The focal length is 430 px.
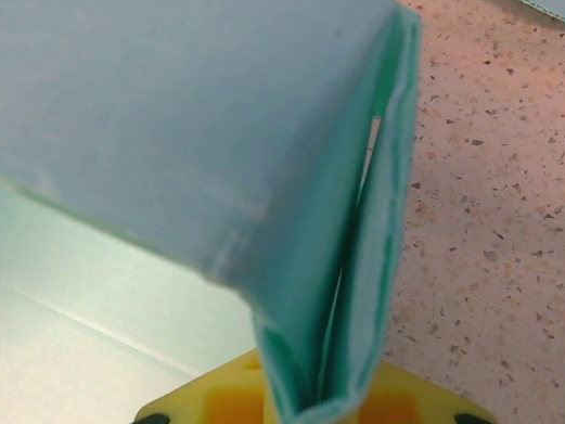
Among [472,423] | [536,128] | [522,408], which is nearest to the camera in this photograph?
[472,423]

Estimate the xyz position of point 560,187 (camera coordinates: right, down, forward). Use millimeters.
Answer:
(92, -8, 134)

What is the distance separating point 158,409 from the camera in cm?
6.6

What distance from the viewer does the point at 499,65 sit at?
0.488 ft

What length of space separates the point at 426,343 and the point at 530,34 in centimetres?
11.8

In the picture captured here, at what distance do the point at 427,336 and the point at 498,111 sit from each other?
0.268 ft

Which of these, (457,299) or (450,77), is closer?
(457,299)

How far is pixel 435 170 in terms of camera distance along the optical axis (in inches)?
5.55

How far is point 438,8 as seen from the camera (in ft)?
0.519

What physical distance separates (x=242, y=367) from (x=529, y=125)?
126 millimetres

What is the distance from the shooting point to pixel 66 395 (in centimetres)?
13.5

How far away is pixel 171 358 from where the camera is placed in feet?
0.440

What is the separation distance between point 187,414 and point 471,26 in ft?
0.522

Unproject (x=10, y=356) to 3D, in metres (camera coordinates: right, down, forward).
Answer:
(-0.088, 0.047, 0.141)

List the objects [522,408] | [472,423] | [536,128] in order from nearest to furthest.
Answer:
[472,423] < [522,408] < [536,128]

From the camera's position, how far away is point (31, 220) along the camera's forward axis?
0.500 ft

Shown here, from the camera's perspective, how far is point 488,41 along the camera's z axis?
152 mm

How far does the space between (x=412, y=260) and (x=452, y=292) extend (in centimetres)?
1.5

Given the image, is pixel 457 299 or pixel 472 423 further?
pixel 457 299

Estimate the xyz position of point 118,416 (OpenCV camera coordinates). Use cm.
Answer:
(-5.0, 6.3, 13.1)

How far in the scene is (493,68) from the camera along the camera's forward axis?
0.149 metres

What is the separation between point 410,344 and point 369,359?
66 mm

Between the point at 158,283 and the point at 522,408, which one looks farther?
the point at 158,283
